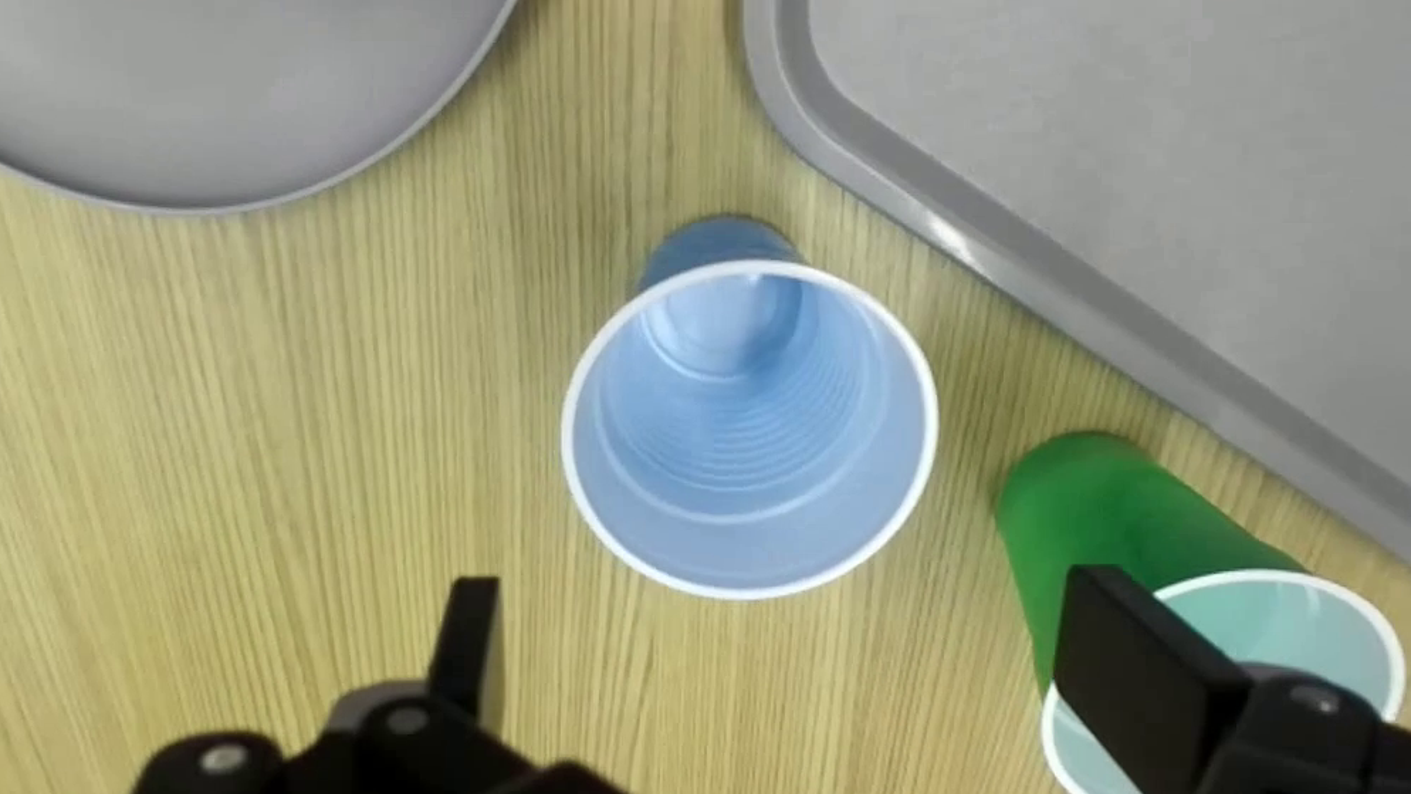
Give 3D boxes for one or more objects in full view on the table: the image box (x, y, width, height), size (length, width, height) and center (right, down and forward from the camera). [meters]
blue plastic cup: [562, 216, 376, 383]; [0.088, 0.088, 0.121]; [0.009, -0.009, 0.316] m

